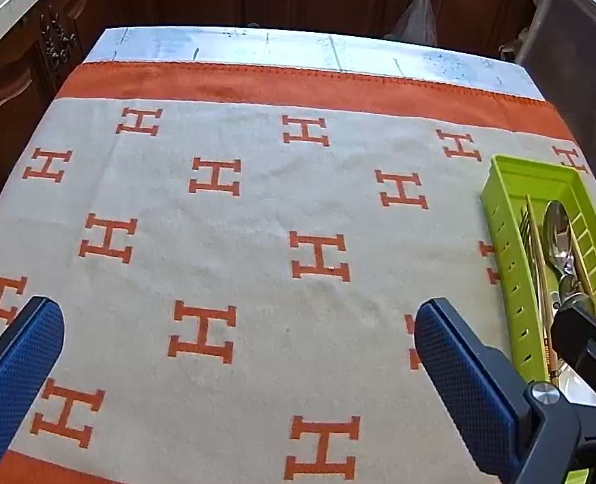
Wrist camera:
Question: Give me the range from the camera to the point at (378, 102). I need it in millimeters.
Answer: 462

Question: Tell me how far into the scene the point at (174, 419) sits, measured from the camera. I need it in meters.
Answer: 0.255

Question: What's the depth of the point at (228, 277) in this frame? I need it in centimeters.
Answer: 32.0

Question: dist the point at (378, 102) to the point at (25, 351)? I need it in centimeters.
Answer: 45.1

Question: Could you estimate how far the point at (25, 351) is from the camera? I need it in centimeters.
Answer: 8.5

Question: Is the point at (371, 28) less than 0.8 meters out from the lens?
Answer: No

